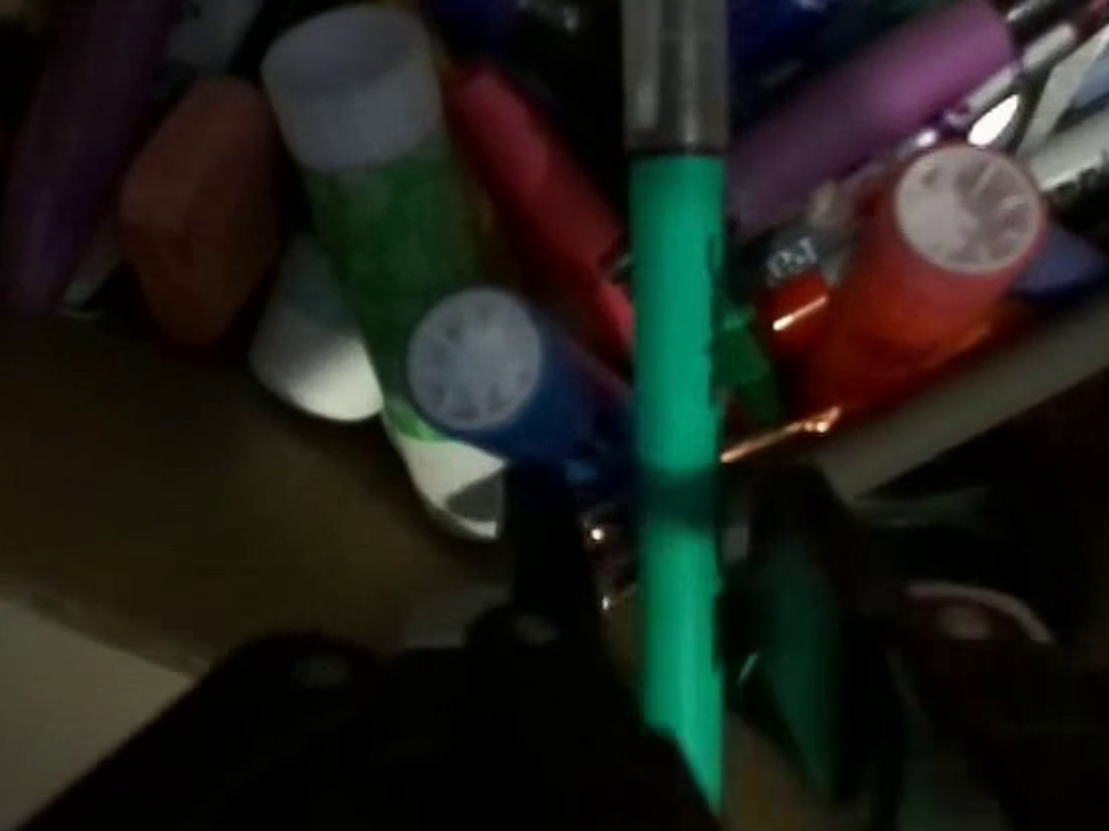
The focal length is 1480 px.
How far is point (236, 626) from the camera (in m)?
0.167
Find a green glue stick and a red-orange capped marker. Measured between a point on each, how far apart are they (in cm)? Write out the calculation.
Green glue stick: at (387, 218), depth ≈ 17.5 cm
Red-orange capped marker: at (940, 248), depth ≈ 17.5 cm
Offset in the image plane ≈ 6.6 cm
Depth offset = 17.5 - 17.5 = 0.0 cm
Distance = √(offset in the image plane² + depth offset²) = √(6.6² + 0.0²) = 6.6 cm
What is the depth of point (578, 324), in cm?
19.2
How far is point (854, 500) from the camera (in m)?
0.213
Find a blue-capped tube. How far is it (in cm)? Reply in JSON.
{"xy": [488, 367], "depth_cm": 16.6}
